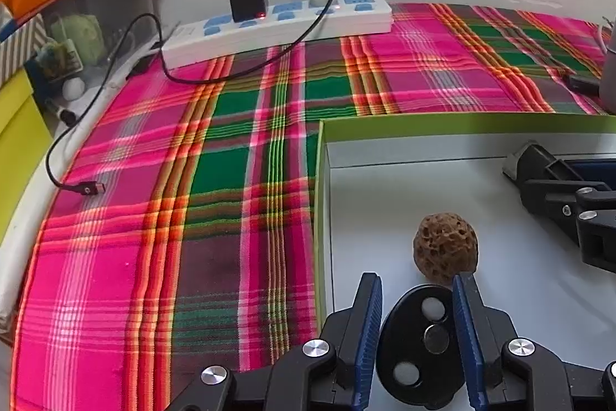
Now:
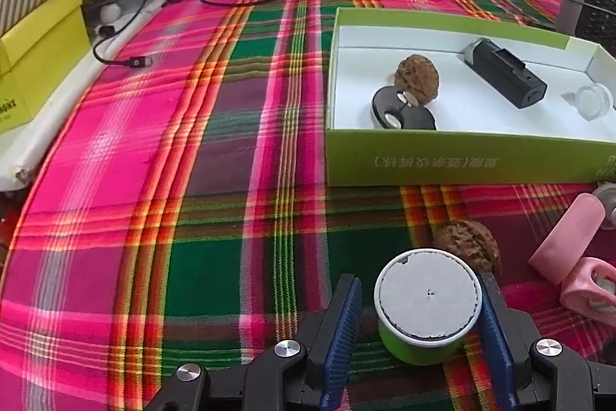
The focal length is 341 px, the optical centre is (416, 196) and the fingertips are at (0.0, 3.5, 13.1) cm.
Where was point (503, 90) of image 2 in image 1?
[558, 226]
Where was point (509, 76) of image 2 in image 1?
[568, 205]
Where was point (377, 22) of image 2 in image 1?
[377, 132]
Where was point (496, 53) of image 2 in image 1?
[551, 169]
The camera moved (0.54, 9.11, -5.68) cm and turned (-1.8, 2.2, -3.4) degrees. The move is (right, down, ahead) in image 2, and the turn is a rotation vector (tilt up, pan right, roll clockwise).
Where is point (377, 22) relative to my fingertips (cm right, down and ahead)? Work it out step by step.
Match in image 1: (377, 132)
Lens distortion: too large to triangulate
Depth ≈ 23.3 cm
Right of the camera ≈ -2.9 cm
Down from the camera ≈ -13.1 cm
From the fingertips = (right, down, depth) − fingertips = (-2.9, -13.1, 23.3) − (0.0, 3.5, 13.1) = (-2.9, -16.6, 10.2) cm
Between the fingers? no
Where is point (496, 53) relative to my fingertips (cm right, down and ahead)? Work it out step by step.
Match in image 1: (551, 169)
Lens distortion: too large to triangulate
Depth ≈ 23.4 cm
Right of the camera ≈ 6.0 cm
Down from the camera ≈ -10.6 cm
From the fingertips = (right, down, depth) − fingertips = (6.0, -10.6, 23.4) − (0.0, 3.5, 13.1) = (6.0, -14.1, 10.3) cm
Between the fingers? no
